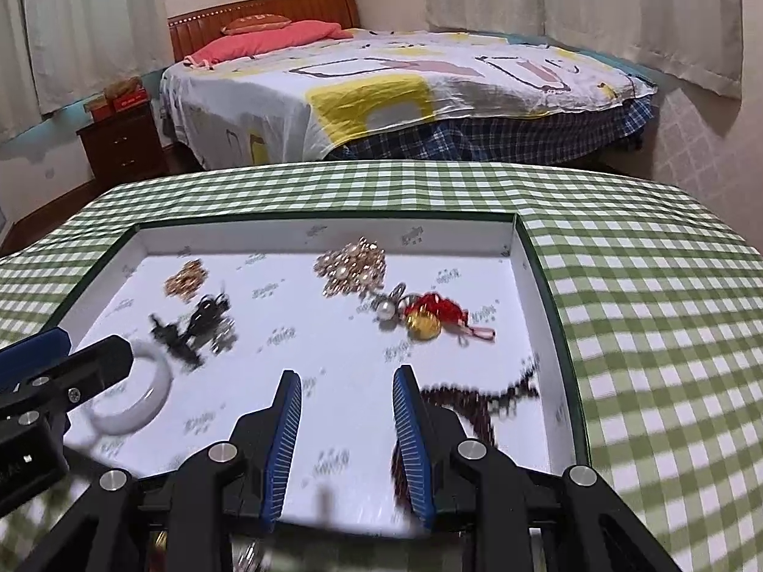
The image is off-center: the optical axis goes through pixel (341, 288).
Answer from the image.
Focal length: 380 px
Q1. xyz of the charm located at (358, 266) relative to the camera, in inches, axes x right, y up, z backward.
A1. (0.3, 0.6, -10.3)

